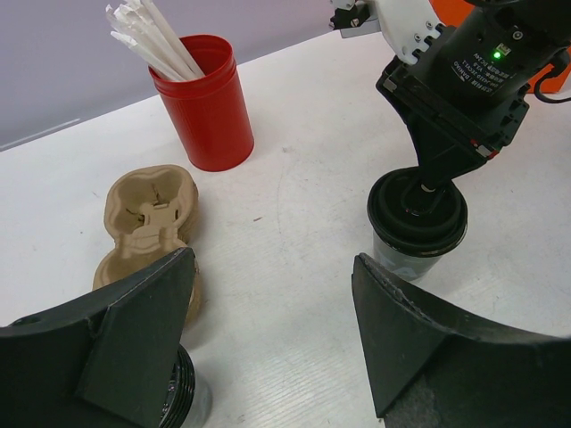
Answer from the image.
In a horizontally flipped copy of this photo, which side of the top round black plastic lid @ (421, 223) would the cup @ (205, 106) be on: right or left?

right

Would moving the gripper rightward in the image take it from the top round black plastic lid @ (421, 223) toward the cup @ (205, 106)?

no

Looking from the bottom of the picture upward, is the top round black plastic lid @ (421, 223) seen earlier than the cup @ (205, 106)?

yes

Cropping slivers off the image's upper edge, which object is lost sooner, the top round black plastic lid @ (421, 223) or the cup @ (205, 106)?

the cup

